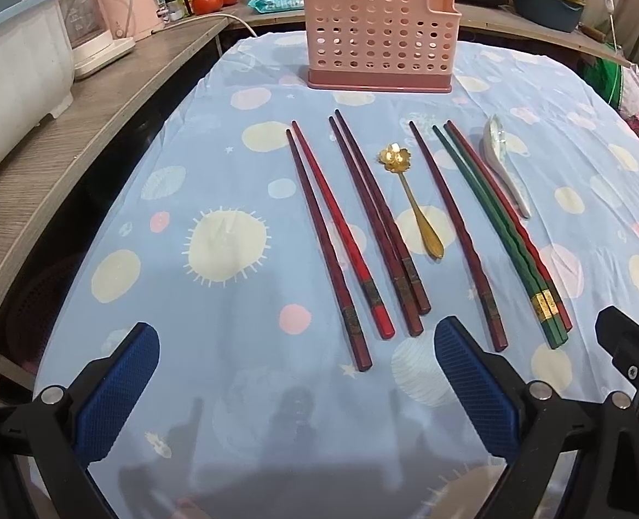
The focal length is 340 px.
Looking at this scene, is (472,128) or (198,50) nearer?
(472,128)

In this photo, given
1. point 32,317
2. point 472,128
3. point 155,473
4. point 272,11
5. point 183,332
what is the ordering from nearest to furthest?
point 155,473 < point 183,332 < point 472,128 < point 32,317 < point 272,11

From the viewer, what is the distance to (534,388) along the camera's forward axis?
0.235 feet

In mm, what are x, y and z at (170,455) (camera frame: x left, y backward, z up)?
(80, -151, -112)

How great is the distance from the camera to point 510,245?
0.722 ft

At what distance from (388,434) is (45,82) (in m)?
0.497

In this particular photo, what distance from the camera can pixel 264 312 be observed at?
205mm

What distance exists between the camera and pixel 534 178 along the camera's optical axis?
264mm

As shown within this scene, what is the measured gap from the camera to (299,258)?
0.228 m

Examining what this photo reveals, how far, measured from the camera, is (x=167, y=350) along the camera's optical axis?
0.623 ft

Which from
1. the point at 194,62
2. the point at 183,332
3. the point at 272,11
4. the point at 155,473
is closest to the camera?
the point at 155,473

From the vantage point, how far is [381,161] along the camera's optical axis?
0.283 meters

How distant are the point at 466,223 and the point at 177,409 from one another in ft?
0.768

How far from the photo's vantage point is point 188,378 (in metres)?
0.180

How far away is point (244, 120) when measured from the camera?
335mm

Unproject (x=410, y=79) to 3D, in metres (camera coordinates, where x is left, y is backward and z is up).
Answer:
(-0.115, -0.355, 0.213)

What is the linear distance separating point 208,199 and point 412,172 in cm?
17.4

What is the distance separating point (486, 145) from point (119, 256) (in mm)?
337

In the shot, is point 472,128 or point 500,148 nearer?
point 500,148

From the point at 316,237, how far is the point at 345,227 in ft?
0.071

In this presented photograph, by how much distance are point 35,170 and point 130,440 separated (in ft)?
0.927

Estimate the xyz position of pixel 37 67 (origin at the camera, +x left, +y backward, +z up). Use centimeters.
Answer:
(33.8, -24.6, 22.1)

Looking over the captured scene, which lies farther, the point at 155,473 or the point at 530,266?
the point at 530,266
